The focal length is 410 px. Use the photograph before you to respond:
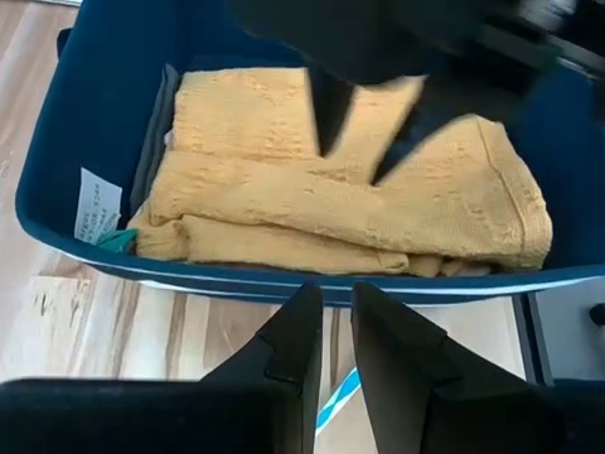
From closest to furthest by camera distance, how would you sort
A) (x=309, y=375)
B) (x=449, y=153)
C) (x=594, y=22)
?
(x=309, y=375) < (x=594, y=22) < (x=449, y=153)

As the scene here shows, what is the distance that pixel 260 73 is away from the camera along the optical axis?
0.328 metres

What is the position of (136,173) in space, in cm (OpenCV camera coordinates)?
(-12.0, -3.9, 29.0)

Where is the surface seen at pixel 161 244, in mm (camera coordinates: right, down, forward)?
(-89, 11, 254)

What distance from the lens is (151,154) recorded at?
30.3 centimetres

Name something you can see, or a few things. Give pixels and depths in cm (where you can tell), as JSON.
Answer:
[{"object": "white label", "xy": [97, 206], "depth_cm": 24.2}, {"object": "bin", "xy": [69, 164], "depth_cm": 22.2}, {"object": "towel", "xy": [347, 189]}]

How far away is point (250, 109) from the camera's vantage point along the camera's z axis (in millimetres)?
310

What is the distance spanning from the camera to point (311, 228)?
0.819ft

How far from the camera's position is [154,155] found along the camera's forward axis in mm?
303

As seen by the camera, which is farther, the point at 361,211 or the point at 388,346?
the point at 361,211

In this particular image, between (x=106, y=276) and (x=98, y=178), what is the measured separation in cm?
8.1

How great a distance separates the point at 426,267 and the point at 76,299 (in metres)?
0.239

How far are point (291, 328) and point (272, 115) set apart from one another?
255mm

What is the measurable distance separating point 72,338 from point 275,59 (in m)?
0.292

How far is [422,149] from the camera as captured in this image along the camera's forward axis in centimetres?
28.5

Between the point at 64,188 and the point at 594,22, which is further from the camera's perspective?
the point at 64,188

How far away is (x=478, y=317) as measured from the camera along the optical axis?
30.9 centimetres

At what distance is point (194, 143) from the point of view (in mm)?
293
